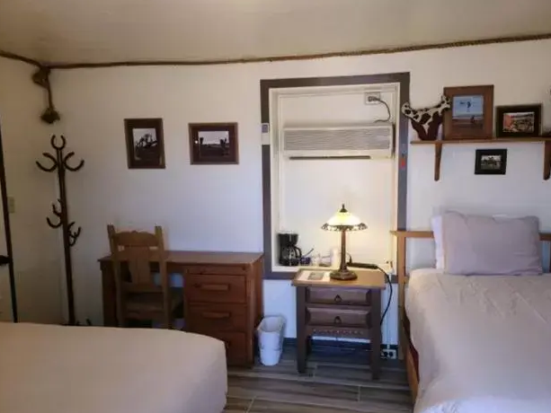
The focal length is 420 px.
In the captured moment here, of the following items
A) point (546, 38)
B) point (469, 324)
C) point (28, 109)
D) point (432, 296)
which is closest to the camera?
point (469, 324)

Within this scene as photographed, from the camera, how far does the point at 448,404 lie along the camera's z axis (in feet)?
4.32

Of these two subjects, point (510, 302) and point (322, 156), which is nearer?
point (510, 302)

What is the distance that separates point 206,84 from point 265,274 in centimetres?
150

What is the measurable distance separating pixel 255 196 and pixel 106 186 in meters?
1.23

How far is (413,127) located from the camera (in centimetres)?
287

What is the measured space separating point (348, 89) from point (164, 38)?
1299 millimetres

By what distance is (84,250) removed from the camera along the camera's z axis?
11.5 ft

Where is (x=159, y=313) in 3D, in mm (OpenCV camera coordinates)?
(-790, 733, 2880)

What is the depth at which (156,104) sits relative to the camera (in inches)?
128

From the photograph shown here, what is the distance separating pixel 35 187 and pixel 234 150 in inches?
61.2

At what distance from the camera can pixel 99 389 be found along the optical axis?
55.8 inches

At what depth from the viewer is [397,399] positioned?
249cm

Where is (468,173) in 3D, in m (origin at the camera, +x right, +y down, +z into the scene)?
(1.32, -0.22, 2.88)

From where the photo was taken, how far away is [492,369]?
1.41 meters

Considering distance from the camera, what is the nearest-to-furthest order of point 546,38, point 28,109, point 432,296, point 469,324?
1. point 469,324
2. point 432,296
3. point 546,38
4. point 28,109

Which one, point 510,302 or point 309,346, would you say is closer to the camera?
point 510,302

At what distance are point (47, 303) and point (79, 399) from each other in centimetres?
235

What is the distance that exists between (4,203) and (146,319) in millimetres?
1278

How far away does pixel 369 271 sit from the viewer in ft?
9.74

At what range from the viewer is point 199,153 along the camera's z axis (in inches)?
127

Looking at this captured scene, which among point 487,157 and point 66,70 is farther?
point 66,70

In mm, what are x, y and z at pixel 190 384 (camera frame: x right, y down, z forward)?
(-310, 648, 1531)
